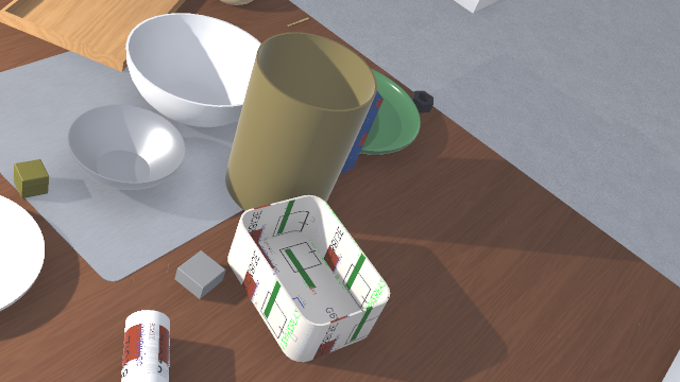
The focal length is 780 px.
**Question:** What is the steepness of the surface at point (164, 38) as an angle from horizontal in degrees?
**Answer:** about 65°

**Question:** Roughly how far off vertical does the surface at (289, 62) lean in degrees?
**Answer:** about 1°

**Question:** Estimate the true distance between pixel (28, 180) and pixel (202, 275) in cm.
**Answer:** about 21.3 cm

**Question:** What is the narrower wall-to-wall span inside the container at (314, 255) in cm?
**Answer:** about 10.8 cm

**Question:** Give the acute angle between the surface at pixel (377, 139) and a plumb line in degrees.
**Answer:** about 90°

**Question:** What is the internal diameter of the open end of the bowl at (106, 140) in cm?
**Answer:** about 12.8 cm

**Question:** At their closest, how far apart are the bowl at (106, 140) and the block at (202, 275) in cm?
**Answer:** about 9.2 cm

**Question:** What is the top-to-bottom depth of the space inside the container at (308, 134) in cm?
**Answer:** about 18.1 cm

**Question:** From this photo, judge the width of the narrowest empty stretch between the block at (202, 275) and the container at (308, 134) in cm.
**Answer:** about 10.1 cm

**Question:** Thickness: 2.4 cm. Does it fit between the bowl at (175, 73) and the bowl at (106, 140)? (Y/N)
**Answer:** N

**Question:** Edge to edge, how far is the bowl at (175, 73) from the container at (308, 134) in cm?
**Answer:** about 1.1 cm

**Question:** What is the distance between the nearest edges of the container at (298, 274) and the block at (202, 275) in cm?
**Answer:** about 1.8 cm

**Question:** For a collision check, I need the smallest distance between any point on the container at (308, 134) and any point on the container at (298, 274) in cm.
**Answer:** about 0.9 cm

